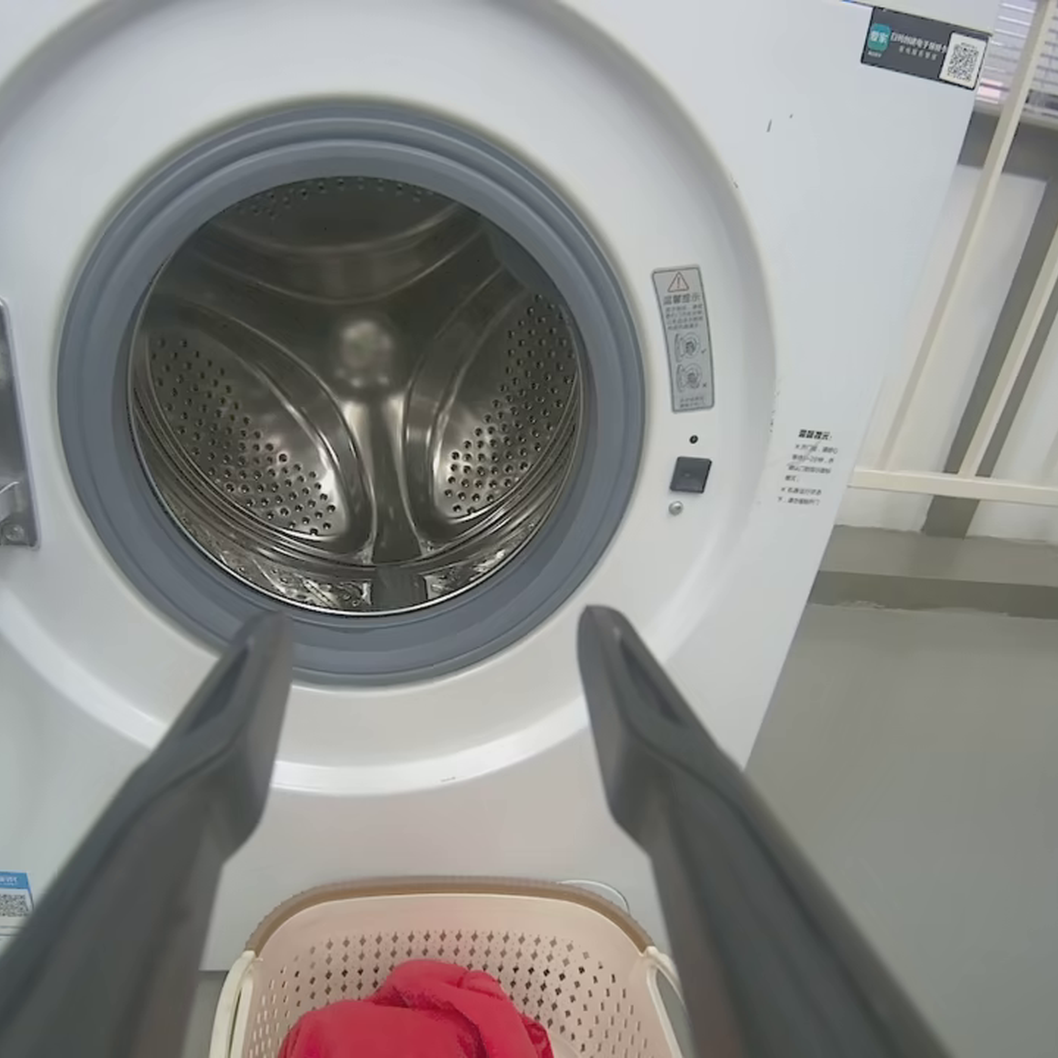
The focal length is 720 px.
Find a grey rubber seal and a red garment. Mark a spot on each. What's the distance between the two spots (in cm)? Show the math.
Grey rubber seal: pixel (312, 141), depth ≈ 35.8 cm
Red garment: pixel (437, 1011), depth ≈ 47.9 cm
Offset in the image plane ≈ 52.0 cm
Depth offset = 47.9 - 35.8 = 12.1 cm
Distance = √(offset in the image plane² + depth offset²) = √(52.0² + 12.1²) = 53.4 cm
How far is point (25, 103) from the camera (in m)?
0.335
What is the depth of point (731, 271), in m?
0.397
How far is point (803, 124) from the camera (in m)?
0.356
